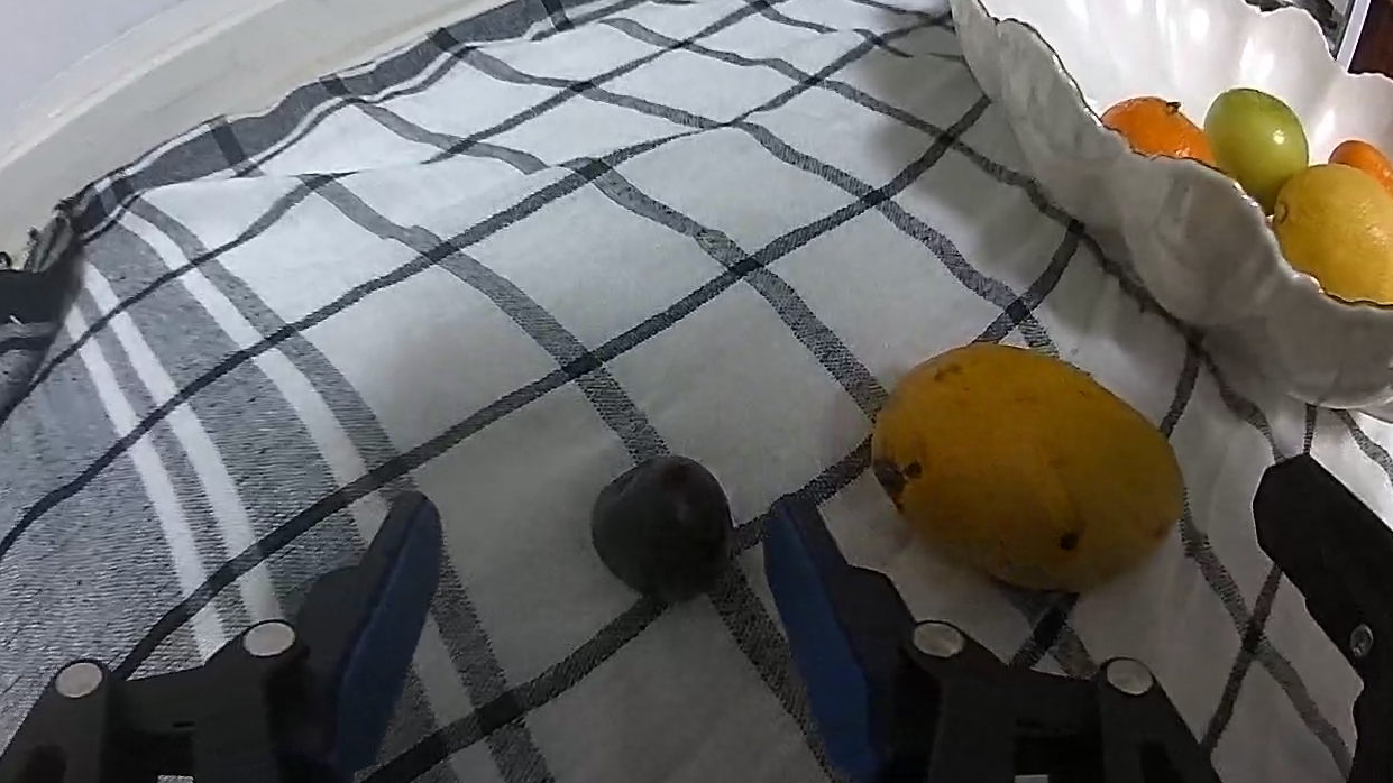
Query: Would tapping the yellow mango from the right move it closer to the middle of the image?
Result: Yes.
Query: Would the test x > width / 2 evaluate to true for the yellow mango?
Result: Yes.
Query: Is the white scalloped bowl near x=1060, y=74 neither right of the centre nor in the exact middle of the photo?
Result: No.
